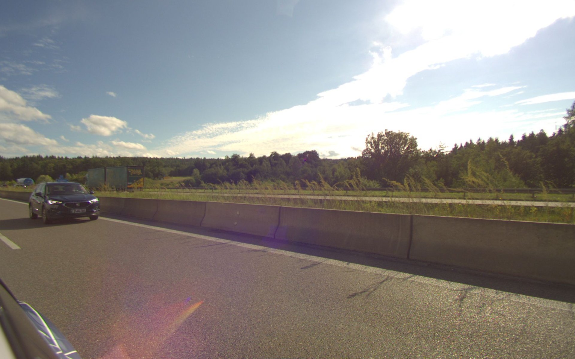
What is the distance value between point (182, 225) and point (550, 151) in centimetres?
6418

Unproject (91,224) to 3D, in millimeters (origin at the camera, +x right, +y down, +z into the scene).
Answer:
(-7193, 1698, 11236)

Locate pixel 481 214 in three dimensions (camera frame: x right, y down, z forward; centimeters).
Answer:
(380, 66, 573)

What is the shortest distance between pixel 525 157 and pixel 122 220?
2425 inches

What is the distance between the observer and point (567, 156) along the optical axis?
51.3 meters

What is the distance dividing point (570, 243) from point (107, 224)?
12836 millimetres

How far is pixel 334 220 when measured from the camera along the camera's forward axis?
23.1 ft

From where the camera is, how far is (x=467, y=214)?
19.3 ft

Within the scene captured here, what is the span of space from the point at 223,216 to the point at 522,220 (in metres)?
7.66

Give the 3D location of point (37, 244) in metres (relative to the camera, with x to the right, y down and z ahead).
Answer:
(-6.20, 1.63, 7.56)

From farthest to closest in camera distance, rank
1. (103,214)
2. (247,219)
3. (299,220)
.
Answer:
1. (103,214)
2. (247,219)
3. (299,220)

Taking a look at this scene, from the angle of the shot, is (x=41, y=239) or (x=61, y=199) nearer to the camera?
(x=41, y=239)

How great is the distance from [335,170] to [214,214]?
68.1 m

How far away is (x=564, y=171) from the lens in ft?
159

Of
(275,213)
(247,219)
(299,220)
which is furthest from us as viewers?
(247,219)

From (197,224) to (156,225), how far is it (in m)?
1.60

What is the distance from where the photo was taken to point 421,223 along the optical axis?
579cm

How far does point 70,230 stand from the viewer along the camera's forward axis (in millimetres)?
9967

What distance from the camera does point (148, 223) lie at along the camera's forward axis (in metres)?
11.5

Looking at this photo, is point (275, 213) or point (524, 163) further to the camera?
point (524, 163)

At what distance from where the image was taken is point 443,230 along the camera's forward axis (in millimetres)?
5489

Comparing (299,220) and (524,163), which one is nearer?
(299,220)

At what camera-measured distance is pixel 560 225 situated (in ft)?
14.9
